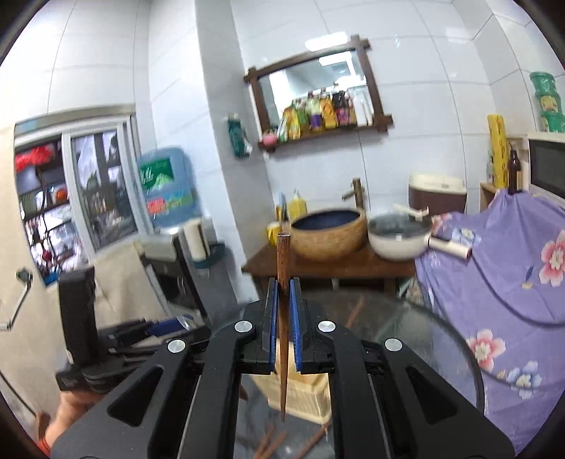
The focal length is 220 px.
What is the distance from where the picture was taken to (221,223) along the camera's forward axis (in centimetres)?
108.9

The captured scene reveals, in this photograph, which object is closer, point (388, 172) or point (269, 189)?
point (388, 172)

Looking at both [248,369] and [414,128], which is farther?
[414,128]

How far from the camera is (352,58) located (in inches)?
34.39

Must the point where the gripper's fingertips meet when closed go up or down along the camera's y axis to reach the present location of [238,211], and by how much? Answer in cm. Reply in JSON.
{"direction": "up", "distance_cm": 11.8}

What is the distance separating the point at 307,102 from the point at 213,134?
519 mm

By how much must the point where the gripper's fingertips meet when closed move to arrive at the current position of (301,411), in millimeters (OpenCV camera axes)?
(35, 298, 160)

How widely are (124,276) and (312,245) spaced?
3.224ft

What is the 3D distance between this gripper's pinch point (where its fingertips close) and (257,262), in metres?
0.952

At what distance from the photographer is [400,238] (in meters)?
0.694

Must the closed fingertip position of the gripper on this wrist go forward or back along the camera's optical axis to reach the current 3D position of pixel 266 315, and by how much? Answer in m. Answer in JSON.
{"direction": "back", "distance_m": 0.044}

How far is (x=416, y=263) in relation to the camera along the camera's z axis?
0.701 meters

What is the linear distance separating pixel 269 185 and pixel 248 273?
588 mm

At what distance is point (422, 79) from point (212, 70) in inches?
43.90

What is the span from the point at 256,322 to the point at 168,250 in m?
0.961

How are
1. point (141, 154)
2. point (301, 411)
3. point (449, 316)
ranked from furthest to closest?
point (141, 154) > point (449, 316) > point (301, 411)

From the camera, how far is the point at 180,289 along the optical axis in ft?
3.283

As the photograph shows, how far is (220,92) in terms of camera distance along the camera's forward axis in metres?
0.955

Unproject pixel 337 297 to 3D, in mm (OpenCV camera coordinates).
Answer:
(179, 225, 666)

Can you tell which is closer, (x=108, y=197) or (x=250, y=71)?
(x=108, y=197)

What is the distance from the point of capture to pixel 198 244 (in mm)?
917

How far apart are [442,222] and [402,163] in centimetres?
42.2

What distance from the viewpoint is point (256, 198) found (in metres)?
1.219

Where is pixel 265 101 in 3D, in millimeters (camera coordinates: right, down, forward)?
(-100, -782, 1177)

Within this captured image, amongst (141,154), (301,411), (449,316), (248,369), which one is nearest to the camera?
(248,369)

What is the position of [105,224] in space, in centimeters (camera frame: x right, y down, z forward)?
(-98.9, -2.1, 92.0)

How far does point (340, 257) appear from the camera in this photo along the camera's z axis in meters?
0.896
